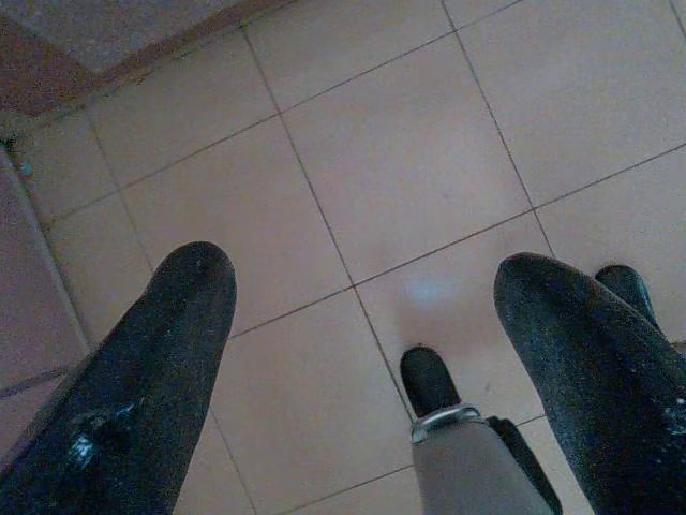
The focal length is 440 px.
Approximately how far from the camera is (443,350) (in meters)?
0.649

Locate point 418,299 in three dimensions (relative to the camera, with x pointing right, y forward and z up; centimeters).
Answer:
(11.0, 65.1, -6.1)

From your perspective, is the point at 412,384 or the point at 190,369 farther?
the point at 412,384

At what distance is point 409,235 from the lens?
2.134ft

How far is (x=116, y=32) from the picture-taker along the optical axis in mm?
562

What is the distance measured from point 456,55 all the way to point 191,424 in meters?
0.675

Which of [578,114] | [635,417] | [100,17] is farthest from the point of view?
[578,114]

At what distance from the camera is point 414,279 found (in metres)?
0.651

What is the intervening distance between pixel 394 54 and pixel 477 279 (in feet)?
1.174

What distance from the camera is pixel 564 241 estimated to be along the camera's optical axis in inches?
24.64

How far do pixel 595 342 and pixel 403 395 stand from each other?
62.4cm

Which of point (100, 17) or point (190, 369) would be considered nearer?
point (190, 369)

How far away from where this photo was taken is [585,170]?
0.620m

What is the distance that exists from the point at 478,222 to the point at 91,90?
24.84 inches

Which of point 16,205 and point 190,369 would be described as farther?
point 16,205

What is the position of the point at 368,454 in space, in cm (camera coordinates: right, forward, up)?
(3.6, 66.6, -30.1)

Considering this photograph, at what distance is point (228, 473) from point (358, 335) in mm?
308

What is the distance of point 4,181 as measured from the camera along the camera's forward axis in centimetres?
65.1

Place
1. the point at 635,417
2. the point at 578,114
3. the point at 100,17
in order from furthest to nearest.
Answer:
1. the point at 578,114
2. the point at 100,17
3. the point at 635,417

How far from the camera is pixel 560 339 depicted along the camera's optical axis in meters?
0.076

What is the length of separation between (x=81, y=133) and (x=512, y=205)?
2.286ft

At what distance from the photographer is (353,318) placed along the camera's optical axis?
663 millimetres

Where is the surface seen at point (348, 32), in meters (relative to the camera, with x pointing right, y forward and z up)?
(0.006, 0.651, 0.342)
